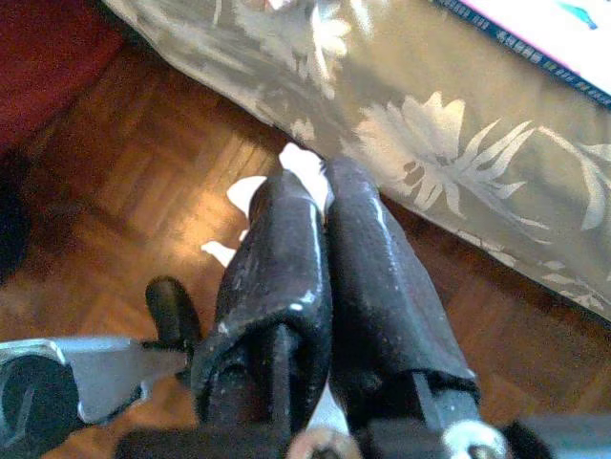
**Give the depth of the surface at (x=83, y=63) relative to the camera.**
About 588mm.

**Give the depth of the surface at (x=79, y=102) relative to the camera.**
About 657mm.

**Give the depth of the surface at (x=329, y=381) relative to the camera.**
About 66mm.

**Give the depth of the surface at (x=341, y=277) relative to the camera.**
About 60mm.

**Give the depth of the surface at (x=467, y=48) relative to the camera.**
About 227mm.

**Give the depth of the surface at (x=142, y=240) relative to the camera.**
About 669mm.

